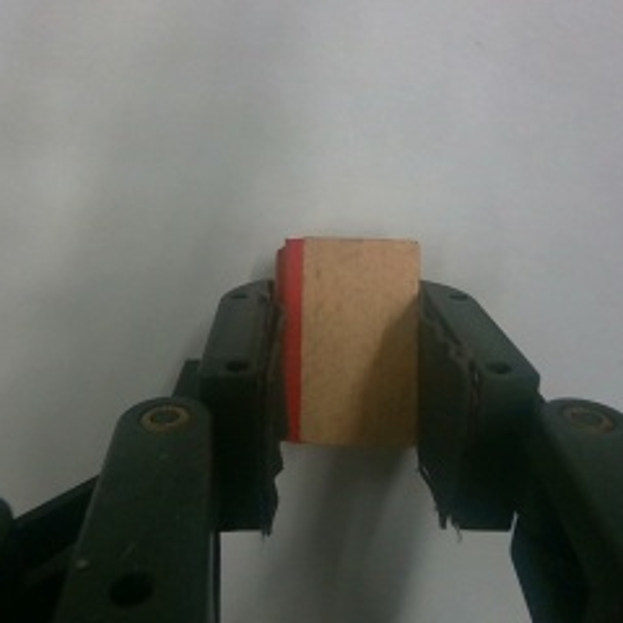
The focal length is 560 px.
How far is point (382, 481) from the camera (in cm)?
11.0
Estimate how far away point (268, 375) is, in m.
0.076
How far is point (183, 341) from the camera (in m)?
0.113
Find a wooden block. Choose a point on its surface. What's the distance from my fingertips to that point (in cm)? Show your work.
Where the fingertips would meet: at (342, 344), depth ≈ 11.2 cm
Wooden block: at (346, 279), depth ≈ 8.7 cm
Ahead = object depth - fingertip depth = 8.7 - 11.2 = -2.5 cm
Right of the fingertips ≈ -0.2 cm
Down from the fingertips ≈ -1.2 cm
Total distance = √(ahead² + right² + down²) = √((-2.5)² + (-0.2)² + (-1.2)²) = 2.8 cm
